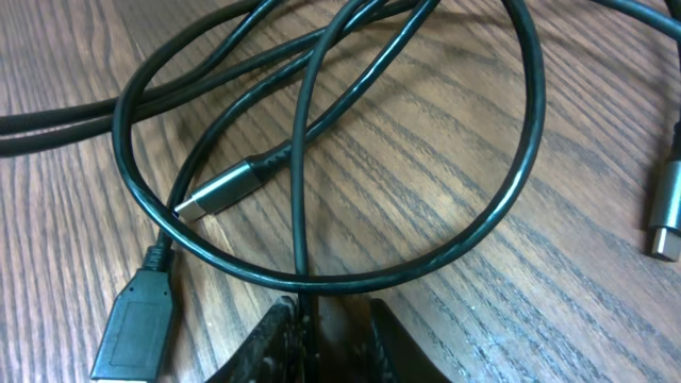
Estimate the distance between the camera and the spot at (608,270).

about 3.9 inches

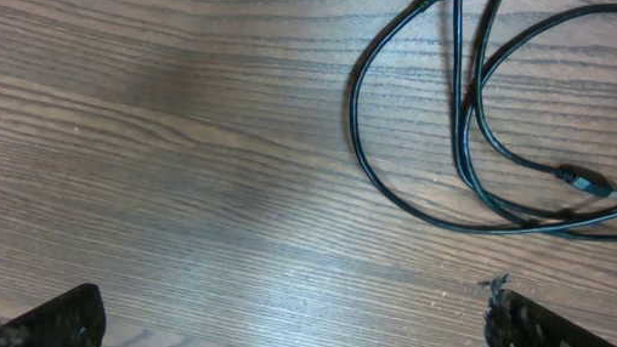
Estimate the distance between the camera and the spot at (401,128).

about 9.9 inches

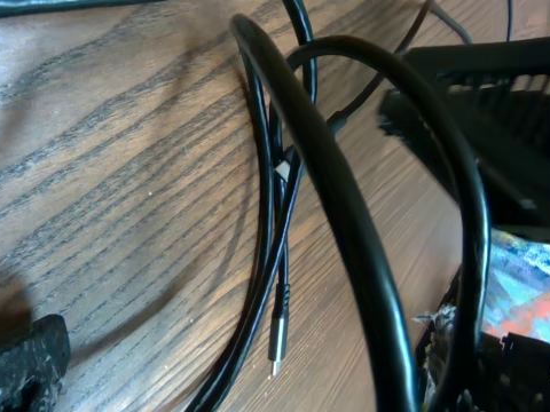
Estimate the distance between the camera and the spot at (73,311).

about 4.1 inches

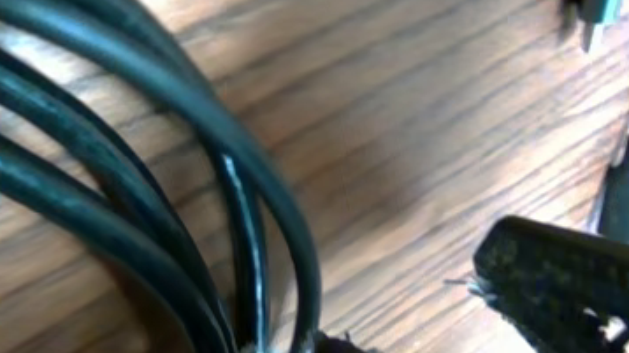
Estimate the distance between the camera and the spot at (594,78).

about 5.9 inches

